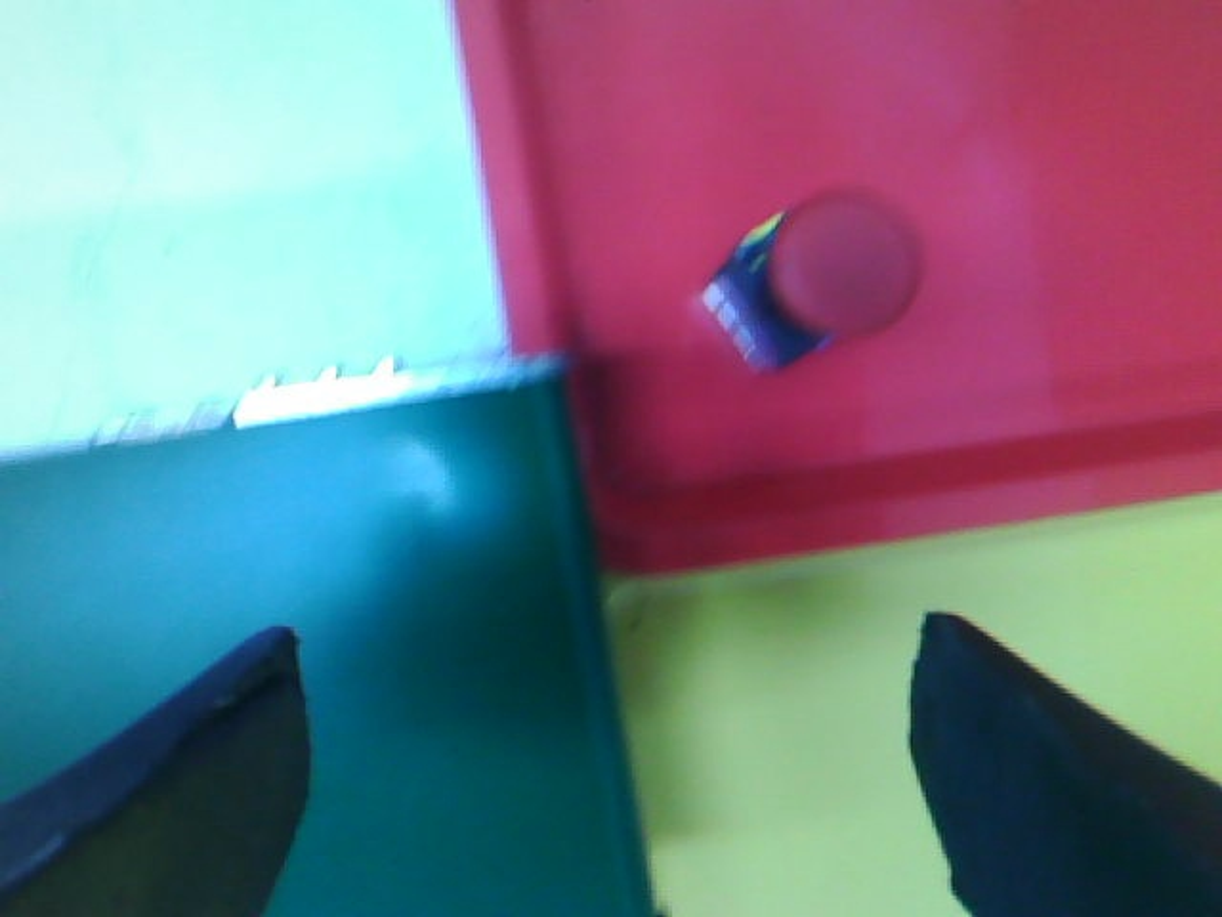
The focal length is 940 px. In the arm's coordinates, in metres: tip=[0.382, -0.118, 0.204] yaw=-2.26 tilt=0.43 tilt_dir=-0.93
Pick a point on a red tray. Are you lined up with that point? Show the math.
Red tray: at (1070, 289)
Spot straight below the gripper: (572, 593)
Gap right in the image ≈ 0.176 m
Gap up in the image ≈ 0.091 m
Image right, in the arm's axes = (cos(yaw), sin(yaw)) = (cos(-2.26), sin(-2.26)) = (-0.636, -0.772)
Image up, in the arm's axes = (-sin(yaw), cos(yaw)) = (0.772, -0.636)
Move = gap right * image right + gap up * image up = 0.176 * (-0.636, -0.772) + 0.091 * (0.772, -0.636) = (-0.042, -0.194) m
New position = tip + move = (0.382, -0.118) + (-0.042, -0.194) = (0.340, -0.312) m
Length of the move = sqrt((-0.042)^2 + (-0.194)^2) = 0.198 m
Lined up (within 0.02 m)? 0.198 >= 0.02, so no
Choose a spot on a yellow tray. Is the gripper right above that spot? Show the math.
Yellow tray: at (860, 725)
Spot straight below the gripper: (572, 593)
Gap right in the image ≈ 0.100 m
Gap up in the image ≈ -0.054 m
Image right, in the arm's axes = (cos(yaw), sin(yaw)) = (cos(-2.26), sin(-2.26)) = (-0.636, -0.772)
Image up, in the arm's axes = (-sin(yaw), cos(yaw)) = (0.772, -0.636)
Move = gap right * image right + gap up * image up = 0.100 * (-0.636, -0.772) + (-0.054) * (0.772, -0.636) = (-0.105, -0.043) m
New position = tip + move = (0.382, -0.118) + (-0.105, -0.043) = (0.277, -0.161) m
Length of the move = sqrt((-0.105)^2 + (-0.043)^2) = 0.113 m
Lined up (within 0.02 m)? 0.113 >= 0.02, so no
